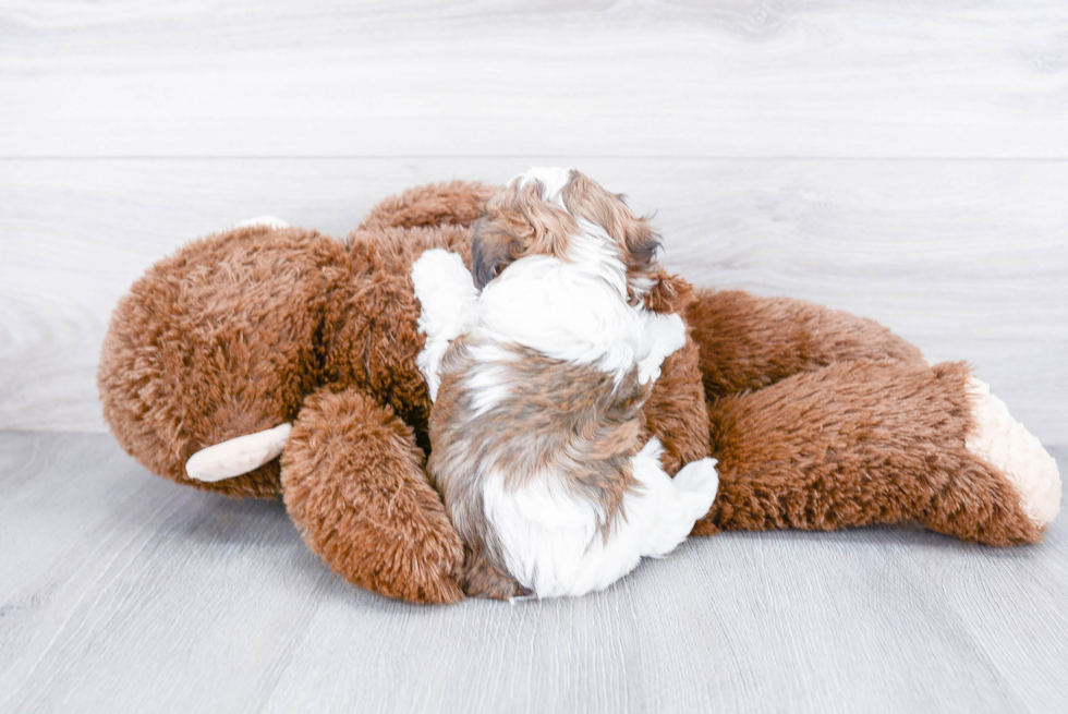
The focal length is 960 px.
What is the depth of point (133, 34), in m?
0.71
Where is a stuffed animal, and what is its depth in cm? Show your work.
Pixel: (360, 398)
Edges: (105, 359), (1053, 463)
Size in pixels = sqrt((1053 - 105)**2 + (463 - 359)**2) = 954 px
Actual size ~ 59.4 cm
Distance = focal length * actual size / size in pixels = 960 * 59.4 / 954 = 59.8 cm
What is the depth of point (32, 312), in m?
0.79
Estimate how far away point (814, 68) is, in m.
0.69
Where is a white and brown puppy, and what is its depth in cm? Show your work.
Pixel: (553, 391)
Edges: (533, 169), (569, 594)
Size in pixels = sqrt((569 - 533)**2 + (594 - 169)**2) = 427 px
Actual size ~ 24.3 cm
Distance = focal length * actual size / size in pixels = 960 * 24.3 / 427 = 54.6 cm
